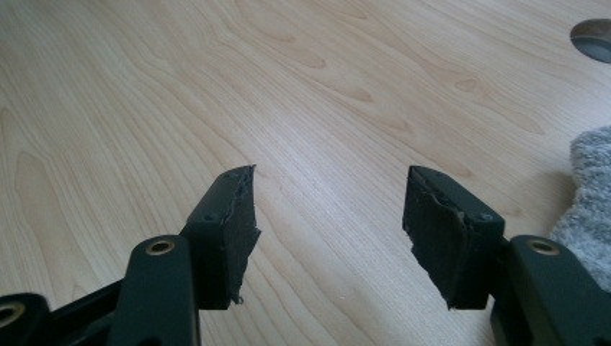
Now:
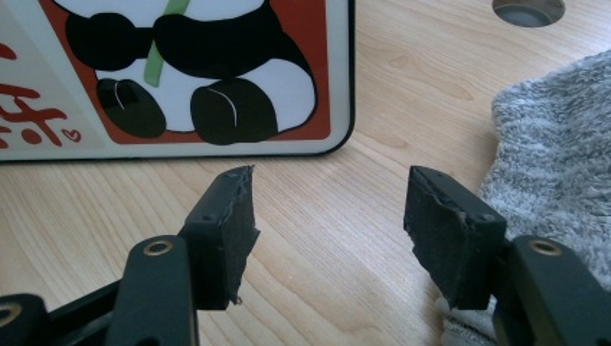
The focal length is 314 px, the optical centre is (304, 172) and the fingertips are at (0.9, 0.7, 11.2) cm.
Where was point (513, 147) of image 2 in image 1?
[599, 195]
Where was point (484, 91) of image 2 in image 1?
[558, 127]
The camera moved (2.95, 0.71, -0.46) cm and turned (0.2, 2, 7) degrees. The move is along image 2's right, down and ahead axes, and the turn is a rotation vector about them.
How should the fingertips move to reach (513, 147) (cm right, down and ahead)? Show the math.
Match in image 1: (599, 195)
Lens distortion: small
Without the rotation = (599, 195) rotated by (-0.2, -2, -7) degrees = (580, 161)
Disparity in x = 580 − 513 = 67 px
Pixels from centre = 580 − 304 = 276 px
Depth = (focal length × move right − pixels from centre × move ahead) / disparity = (314 × 2.95 − 276 × (-0.46)) / 67 = (926.3 − (-126.96)) / 67 = 1053.26 / 67 = 15.7 cm
Right of the camera ≈ 10.6 cm
Down from the camera ≈ -1.3 cm
From the fingertips = (right, down, depth) − fingertips = (10.6, -1.3, 15.7) − (0.9, 0.7, 11.2) = (9.7, -2.0, 4.5) cm
Between the fingers? no
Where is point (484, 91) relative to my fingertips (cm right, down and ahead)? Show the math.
Match in image 1: (558, 127)
Lens distortion: small
Without the rotation = (558, 127) rotated by (-0.2, -2, -7) degrees = (533, 100)
Disparity in x = 533 − 484 = 49 px
Pixels from centre = 533 − 304 = 229 px
Depth = (focal length × move right − pixels from centre × move ahead) / disparity = (314 × 2.95 − 229 × (-0.46)) / 49 = (926.3 − (-105.34)) / 49 = 1031.64 / 49 = 21.1 cm
Right of the camera ≈ 12.3 cm
Down from the camera ≈ -5.5 cm
From the fingertips = (right, down, depth) − fingertips = (12.3, -5.5, 21.1) − (0.9, 0.7, 11.2) = (11.4, -6.2, 9.9) cm
Between the fingers? no
